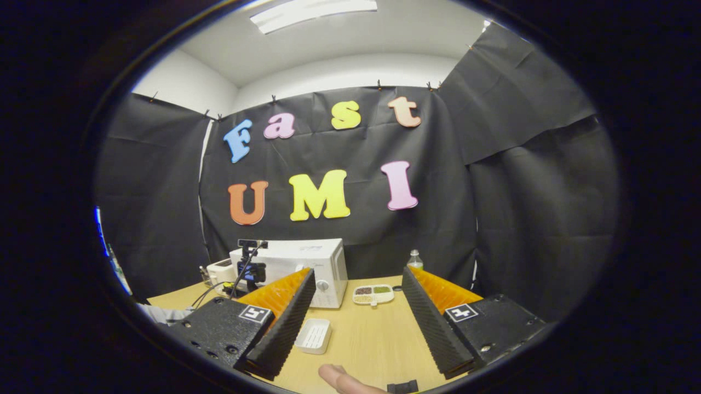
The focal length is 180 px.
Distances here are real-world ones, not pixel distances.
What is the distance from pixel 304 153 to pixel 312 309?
92.7cm

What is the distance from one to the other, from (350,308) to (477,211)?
0.85 meters

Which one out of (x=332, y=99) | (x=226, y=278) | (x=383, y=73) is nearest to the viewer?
(x=226, y=278)

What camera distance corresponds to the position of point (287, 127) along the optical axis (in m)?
1.02

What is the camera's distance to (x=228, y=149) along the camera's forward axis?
970mm

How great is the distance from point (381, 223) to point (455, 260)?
1.711 ft

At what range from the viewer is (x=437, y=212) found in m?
0.89

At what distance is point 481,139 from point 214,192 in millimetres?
1659

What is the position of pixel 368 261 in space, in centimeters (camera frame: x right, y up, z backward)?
(8.8, -37.5, -89.1)

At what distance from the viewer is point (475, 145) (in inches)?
29.35

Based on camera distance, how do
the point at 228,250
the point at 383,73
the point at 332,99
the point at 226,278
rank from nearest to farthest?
the point at 226,278 → the point at 228,250 → the point at 332,99 → the point at 383,73

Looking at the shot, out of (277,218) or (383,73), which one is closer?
(277,218)

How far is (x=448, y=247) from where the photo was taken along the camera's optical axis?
85.0 centimetres

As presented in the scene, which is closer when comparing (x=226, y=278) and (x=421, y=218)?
(x=226, y=278)

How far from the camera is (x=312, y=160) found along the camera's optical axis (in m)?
0.99

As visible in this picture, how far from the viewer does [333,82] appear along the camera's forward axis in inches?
47.50

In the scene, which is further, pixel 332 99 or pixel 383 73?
pixel 383 73

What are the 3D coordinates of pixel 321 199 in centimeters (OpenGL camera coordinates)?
(-17.6, 0.6, -96.4)

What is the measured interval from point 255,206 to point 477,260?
138.7cm

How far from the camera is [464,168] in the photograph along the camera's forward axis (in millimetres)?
874

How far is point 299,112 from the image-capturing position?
1030 mm

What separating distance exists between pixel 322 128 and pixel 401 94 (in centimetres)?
63.8

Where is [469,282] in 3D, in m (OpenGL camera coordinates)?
(0.728, -0.577, -0.794)
